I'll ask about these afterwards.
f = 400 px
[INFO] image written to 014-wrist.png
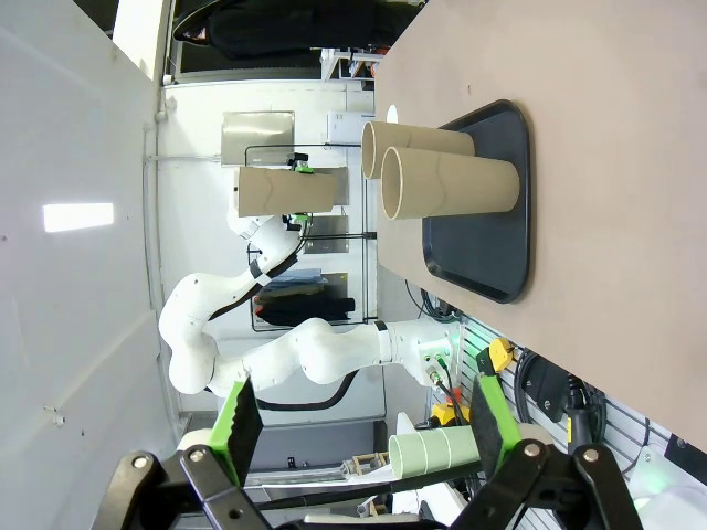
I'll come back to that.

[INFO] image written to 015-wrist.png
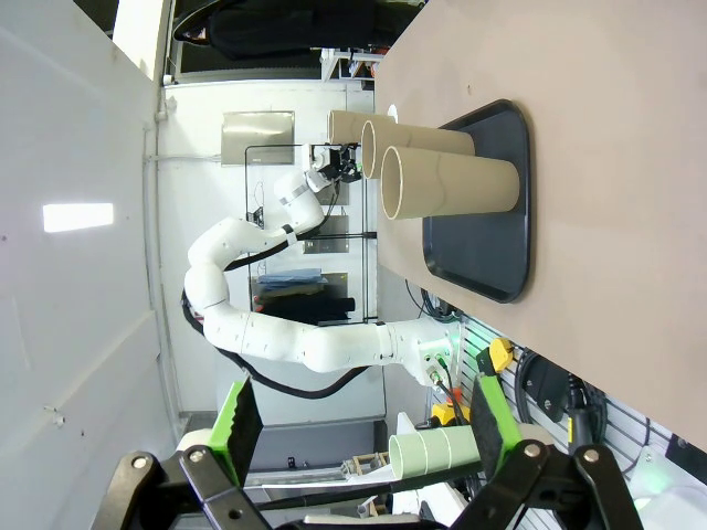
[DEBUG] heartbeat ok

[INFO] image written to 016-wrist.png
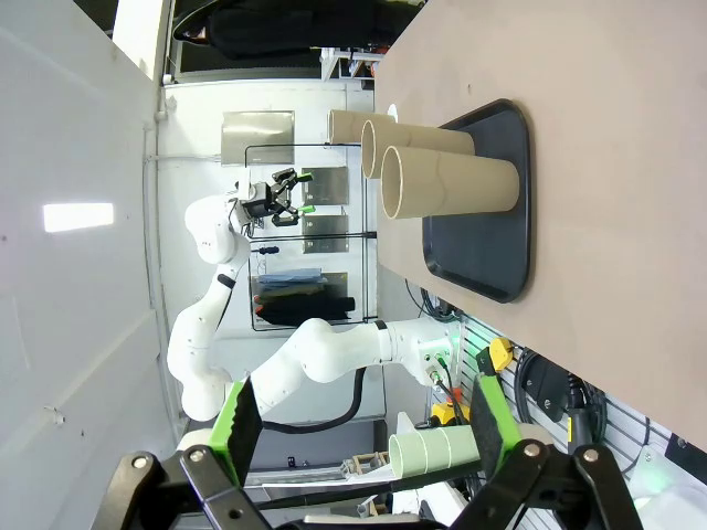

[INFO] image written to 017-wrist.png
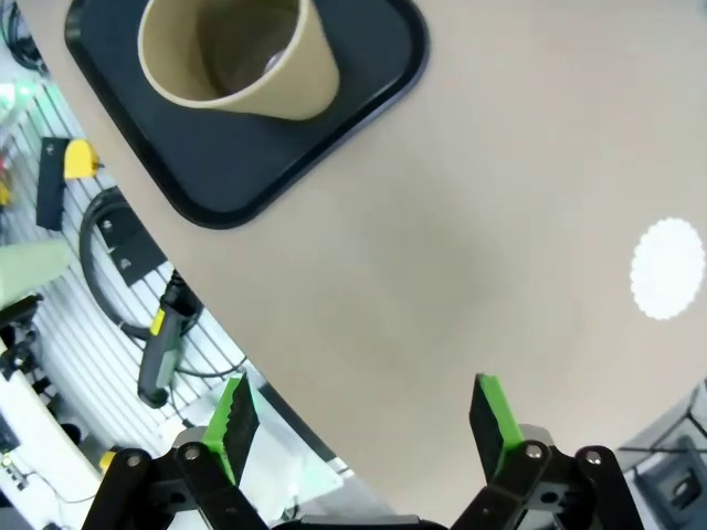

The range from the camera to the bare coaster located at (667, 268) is 11.9 inches.
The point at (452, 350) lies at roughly 13.6 inches from the camera.
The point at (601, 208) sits 11.7 inches from the camera.
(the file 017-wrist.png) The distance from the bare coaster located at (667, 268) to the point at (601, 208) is 3.9 inches.
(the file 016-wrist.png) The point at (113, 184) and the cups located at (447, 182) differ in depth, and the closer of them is the cups located at (447, 182).
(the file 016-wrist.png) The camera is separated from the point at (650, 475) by 14.5 inches.
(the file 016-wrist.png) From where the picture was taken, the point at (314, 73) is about 163.0 inches away.
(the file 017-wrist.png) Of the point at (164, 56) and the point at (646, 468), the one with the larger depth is the point at (646, 468).
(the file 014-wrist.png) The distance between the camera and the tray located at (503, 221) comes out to 19.7 inches.
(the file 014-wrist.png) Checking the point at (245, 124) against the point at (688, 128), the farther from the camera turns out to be the point at (245, 124).
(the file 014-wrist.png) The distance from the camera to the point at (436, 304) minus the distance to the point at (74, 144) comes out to -45.2 inches.
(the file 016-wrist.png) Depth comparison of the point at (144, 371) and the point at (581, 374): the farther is the point at (144, 371).
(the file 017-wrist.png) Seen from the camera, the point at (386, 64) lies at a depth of 11.2 inches.
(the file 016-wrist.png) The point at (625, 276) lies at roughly 12.0 inches from the camera.
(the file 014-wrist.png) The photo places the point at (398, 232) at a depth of 38.1 inches.
